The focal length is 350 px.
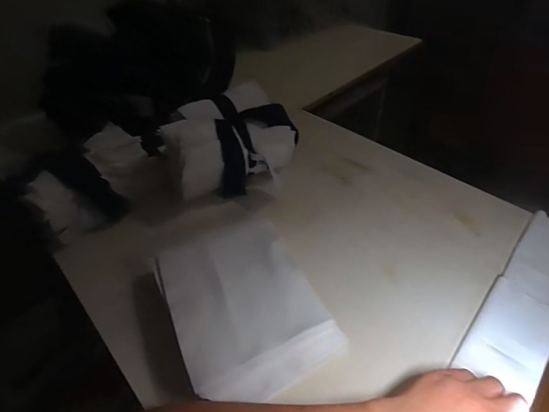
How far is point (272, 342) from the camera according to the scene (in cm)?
34.6

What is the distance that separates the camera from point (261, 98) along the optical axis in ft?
2.162

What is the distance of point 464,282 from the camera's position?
416 millimetres

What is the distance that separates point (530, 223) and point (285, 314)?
377 millimetres

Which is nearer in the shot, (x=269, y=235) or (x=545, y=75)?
(x=269, y=235)

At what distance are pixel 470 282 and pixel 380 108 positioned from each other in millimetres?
868

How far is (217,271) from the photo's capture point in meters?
0.408

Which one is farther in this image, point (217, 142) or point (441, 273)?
point (217, 142)

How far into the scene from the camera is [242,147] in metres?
0.540

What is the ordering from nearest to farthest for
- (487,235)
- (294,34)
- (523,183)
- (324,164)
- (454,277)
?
(454,277) → (487,235) → (324,164) → (294,34) → (523,183)

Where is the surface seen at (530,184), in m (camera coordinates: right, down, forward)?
(1.298, -0.110, 1.769)

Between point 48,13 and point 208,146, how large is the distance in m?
0.476

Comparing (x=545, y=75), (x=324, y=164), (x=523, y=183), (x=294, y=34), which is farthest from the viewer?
(x=523, y=183)

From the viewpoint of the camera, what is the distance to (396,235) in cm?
50.7

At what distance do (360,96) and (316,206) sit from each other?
597mm

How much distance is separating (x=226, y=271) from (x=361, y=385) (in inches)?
7.28

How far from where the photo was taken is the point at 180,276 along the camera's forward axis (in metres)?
0.408

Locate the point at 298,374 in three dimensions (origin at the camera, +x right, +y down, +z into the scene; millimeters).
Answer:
(23, 165, 343)

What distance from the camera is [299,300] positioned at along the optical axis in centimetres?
37.9

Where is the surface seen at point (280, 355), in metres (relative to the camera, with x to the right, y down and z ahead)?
(0.006, 0.147, 0.344)

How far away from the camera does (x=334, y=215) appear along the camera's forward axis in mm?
542

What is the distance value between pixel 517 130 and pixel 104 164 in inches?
76.87

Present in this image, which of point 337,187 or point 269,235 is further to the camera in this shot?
point 337,187
